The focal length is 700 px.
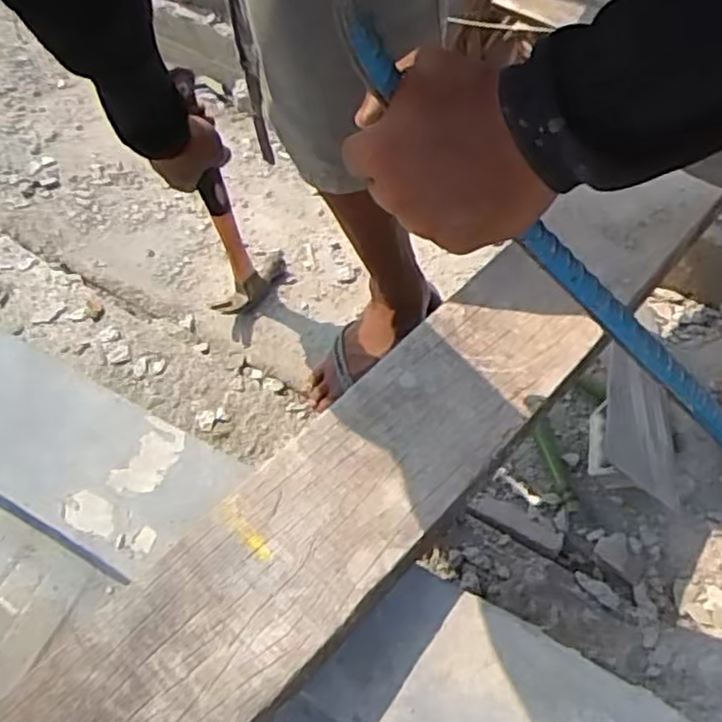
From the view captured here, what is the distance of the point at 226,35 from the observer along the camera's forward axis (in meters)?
1.09

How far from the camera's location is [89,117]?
1.14 metres

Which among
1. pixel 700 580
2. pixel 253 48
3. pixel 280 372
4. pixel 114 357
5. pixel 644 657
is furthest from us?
pixel 280 372

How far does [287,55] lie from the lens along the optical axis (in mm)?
491

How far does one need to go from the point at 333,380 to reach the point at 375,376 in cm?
24.4

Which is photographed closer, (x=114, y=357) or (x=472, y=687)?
(x=472, y=687)

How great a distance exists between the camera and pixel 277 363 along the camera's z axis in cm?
85.9

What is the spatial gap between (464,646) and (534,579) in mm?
194

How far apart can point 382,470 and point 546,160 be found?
25.0cm

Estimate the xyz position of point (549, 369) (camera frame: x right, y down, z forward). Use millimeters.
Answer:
(148, 7, 549)

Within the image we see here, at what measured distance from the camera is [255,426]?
0.72 m

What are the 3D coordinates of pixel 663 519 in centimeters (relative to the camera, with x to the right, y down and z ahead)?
(30.7, 16.1, 71.2)

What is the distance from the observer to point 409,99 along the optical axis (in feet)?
1.19

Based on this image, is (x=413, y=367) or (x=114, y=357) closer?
(x=413, y=367)

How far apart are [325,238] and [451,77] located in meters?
0.61

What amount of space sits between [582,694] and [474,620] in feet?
0.27

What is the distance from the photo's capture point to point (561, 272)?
0.41 meters

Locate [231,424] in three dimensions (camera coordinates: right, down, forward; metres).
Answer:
(-0.132, 0.065, 0.719)

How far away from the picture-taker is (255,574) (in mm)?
455

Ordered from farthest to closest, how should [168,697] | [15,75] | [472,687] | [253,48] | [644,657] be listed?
[15,75] > [644,657] > [253,48] > [472,687] > [168,697]

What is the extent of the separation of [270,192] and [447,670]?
2.410 ft

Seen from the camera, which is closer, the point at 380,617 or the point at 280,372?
the point at 380,617

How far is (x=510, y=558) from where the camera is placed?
2.212 feet
